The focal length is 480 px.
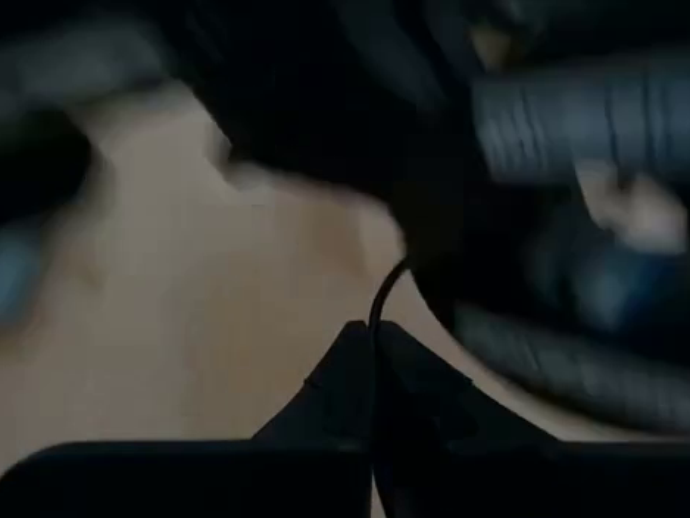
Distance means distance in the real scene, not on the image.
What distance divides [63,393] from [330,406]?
0.564 feet

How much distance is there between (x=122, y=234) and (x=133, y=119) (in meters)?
0.092

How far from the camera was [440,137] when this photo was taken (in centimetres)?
9.6

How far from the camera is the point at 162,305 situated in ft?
0.717

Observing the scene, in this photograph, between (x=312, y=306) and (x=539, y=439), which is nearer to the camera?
(x=539, y=439)

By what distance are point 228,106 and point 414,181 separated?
42 mm

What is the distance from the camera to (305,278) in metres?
0.236

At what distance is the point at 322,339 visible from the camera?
218mm

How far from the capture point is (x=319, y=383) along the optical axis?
73 millimetres

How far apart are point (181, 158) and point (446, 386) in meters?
0.244

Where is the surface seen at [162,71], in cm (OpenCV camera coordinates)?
(-3.5, -3.6, 9.1)

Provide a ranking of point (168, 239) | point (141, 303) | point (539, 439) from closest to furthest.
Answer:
point (539, 439) → point (141, 303) → point (168, 239)

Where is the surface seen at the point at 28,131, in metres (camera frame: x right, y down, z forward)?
(-0.056, -0.022, 0.081)

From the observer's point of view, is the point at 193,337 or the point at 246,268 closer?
the point at 193,337

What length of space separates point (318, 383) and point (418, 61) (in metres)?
0.065

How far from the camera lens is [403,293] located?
0.776ft

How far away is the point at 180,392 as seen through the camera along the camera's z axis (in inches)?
7.73

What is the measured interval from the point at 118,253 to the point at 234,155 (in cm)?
15.2

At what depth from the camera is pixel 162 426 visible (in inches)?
7.38

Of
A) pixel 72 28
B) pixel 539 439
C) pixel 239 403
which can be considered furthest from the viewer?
pixel 239 403

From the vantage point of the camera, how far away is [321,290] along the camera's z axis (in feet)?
0.764

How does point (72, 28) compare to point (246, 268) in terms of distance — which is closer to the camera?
point (72, 28)

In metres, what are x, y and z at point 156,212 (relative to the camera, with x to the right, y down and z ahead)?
(-0.101, -0.025, 0.250)
